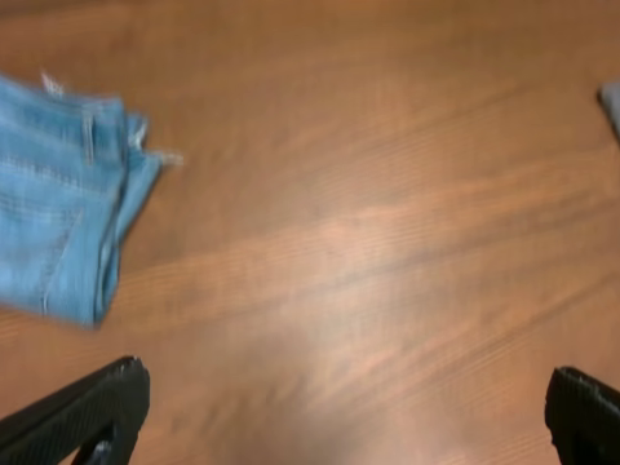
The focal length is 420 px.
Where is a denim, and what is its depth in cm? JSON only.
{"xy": [45, 169], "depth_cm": 42.0}
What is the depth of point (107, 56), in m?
0.53
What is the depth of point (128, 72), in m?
0.53
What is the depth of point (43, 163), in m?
0.42
